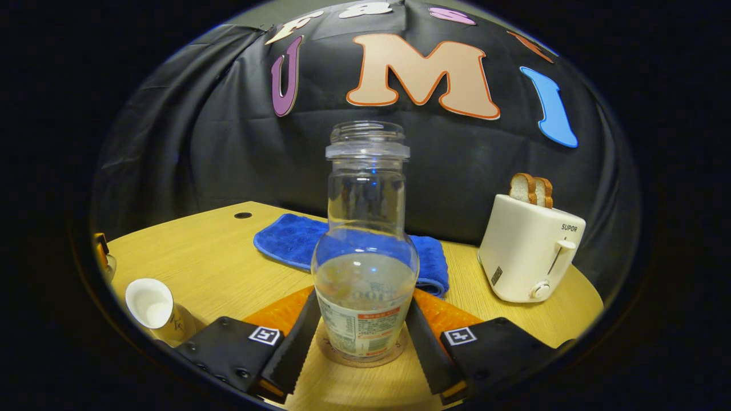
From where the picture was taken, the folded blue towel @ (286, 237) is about 33.9 cm away.
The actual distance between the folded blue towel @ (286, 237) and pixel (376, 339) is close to 29.6 cm.
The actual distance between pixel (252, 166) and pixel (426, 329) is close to 73.1 cm.
